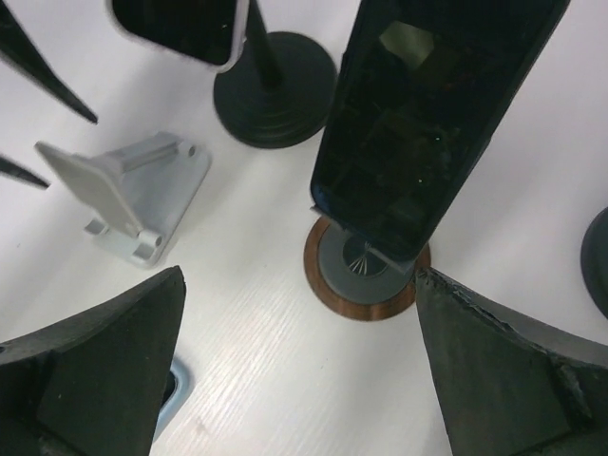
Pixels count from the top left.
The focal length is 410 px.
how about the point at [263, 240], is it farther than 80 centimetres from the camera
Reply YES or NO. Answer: NO
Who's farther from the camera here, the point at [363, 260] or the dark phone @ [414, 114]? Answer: the point at [363, 260]
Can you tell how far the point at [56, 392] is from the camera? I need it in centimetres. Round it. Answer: approximately 7 centimetres
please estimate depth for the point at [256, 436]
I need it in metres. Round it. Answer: approximately 0.28 metres
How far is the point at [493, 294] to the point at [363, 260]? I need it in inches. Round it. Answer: approximately 4 inches
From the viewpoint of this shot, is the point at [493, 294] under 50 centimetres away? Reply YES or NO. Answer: YES
